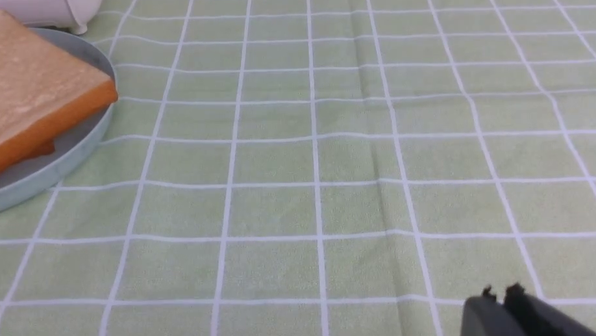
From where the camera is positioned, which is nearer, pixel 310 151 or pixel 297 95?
pixel 310 151

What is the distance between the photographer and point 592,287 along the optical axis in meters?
0.27

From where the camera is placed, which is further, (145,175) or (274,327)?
(145,175)

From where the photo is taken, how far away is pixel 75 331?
0.829 ft

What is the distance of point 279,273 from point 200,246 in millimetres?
43

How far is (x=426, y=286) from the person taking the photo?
269 millimetres

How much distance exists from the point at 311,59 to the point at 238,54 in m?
0.05

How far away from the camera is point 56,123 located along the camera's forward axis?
319mm

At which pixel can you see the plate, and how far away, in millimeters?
[35,176], 305 millimeters

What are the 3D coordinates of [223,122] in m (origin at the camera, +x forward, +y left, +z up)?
(0.367, 0.046, 0.028)

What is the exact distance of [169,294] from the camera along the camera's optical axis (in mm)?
267

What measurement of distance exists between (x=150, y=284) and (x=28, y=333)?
5.6 centimetres

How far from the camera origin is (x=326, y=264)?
279 mm

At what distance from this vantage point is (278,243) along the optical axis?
0.951 feet

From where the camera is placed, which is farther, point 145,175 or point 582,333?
point 145,175

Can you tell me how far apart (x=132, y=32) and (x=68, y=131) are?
0.452 ft

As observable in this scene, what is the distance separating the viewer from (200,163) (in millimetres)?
337

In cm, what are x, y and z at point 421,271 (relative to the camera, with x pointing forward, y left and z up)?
(27.6, -5.7, -4.8)
